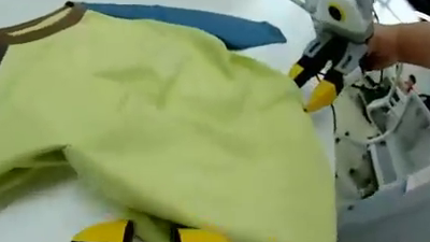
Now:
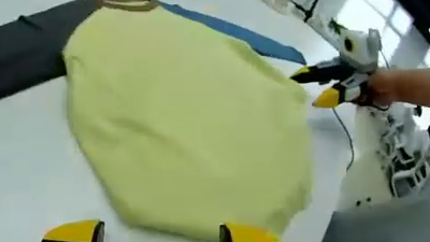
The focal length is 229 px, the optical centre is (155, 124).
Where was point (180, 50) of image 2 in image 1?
[81, 58]
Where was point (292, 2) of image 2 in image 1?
out of view
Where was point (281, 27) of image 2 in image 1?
out of view
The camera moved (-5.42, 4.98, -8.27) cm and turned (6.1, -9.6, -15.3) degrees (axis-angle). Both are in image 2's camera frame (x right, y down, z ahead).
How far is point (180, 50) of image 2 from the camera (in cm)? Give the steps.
In image 1: (81, 58)
Lens distortion: too large to triangulate
Depth ≈ 30.2 cm
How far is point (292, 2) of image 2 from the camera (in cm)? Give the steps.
In image 1: out of view, so can't triangulate
Depth ≈ 149.0 cm
